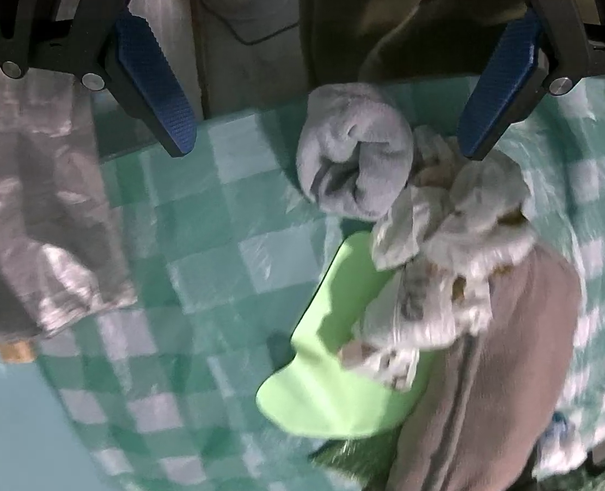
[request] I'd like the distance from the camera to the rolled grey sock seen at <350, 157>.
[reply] Around 5.1 in.
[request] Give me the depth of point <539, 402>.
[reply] Around 5.8 in.
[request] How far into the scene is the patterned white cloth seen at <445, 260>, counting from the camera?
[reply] Around 5.3 in.
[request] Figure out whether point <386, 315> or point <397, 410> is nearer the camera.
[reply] Point <386, 315>.
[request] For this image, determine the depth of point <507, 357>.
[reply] Around 6.0 in.
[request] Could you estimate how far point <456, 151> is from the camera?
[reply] Around 6.0 in.
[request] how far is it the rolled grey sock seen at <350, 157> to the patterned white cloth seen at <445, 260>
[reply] Around 2.4 in.
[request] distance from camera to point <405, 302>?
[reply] Around 5.6 in.
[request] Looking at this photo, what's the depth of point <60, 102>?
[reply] Around 6.2 in.
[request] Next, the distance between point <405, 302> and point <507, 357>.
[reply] Around 2.9 in.
